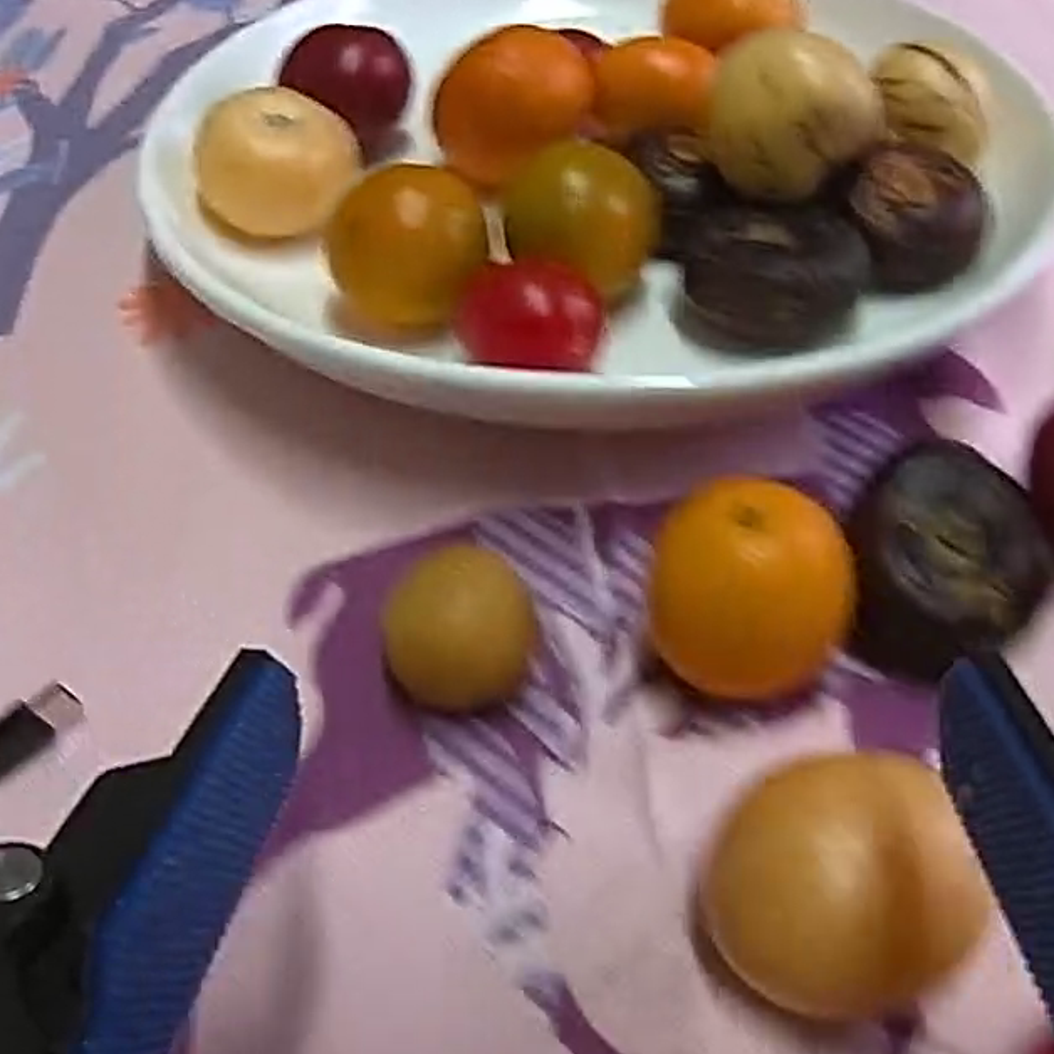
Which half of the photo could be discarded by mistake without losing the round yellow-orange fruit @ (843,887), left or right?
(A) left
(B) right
A
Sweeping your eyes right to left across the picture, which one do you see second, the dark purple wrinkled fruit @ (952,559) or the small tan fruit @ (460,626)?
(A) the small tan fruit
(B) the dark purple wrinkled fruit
A
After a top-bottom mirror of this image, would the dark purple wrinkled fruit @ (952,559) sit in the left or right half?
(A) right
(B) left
A
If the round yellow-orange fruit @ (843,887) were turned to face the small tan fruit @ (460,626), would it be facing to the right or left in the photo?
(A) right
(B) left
B
